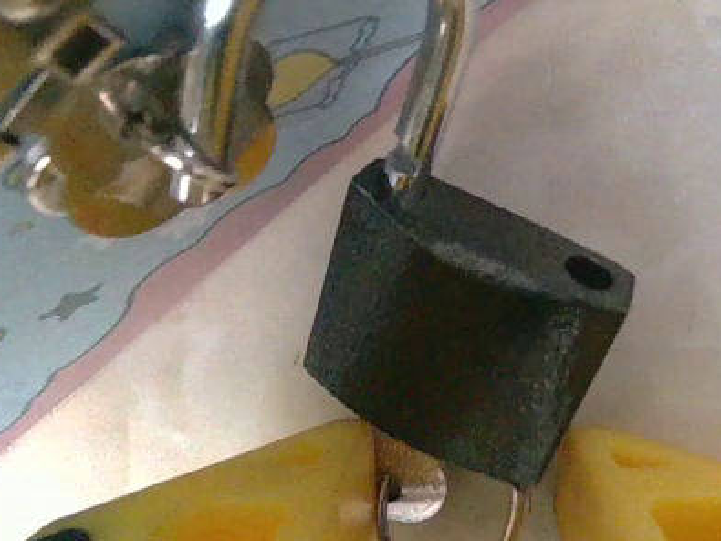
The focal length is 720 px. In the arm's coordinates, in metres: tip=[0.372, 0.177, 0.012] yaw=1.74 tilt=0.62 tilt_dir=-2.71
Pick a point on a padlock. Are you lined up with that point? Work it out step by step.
Padlock: pixel (466, 322)
Going straight down, the gripper lands at: (474, 454)
Error right in the image ≈ 0.003 m
Error up in the image ≈ 0.018 m
Image right, in the arm's axes = (cos(yaw), sin(yaw)) = (cos(1.74), sin(1.74)) = (-0.168, 0.986)
Image up, in the arm's axes = (-sin(yaw), cos(yaw)) = (-0.986, -0.168)
Move = error right × image right + error up × image up = 0.003 × (-0.168, 0.986) + 0.018 × (-0.986, -0.168) = (-0.018, 0.000) m
Target = tip + move = (0.372, 0.177) + (-0.018, 0.000) = (0.354, 0.177) m
Length of the move = √((-0.018)² + 0.000²) = 0.018 m
Lined up (within 0.02 m)? 0.018 < 0.02, so yes
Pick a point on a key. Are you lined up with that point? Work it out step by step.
Key: pixel (411, 490)
Going straight down, the gripper lands at: (474, 454)
Error right in the image ≈ -0.008 m
Error up in the image ≈ -0.004 m
Image right, in the arm's axes = (cos(yaw), sin(yaw)) = (cos(1.74), sin(1.74)) = (-0.168, 0.986)
Image up, in the arm's axes = (-sin(yaw), cos(yaw)) = (-0.986, -0.168)
Move = error right × image right + error up × image up = -0.008 × (-0.168, 0.986) + (-0.004) × (-0.986, -0.168) = (0.005, -0.007) m
Target = tip + move = (0.372, 0.177) + (0.005, -0.007) = (0.377, 0.170) m
Length of the move = √(0.005² + (-0.007)²) = 0.009 m
Lined up (within 0.02 m)? 0.009 < 0.02, so yes
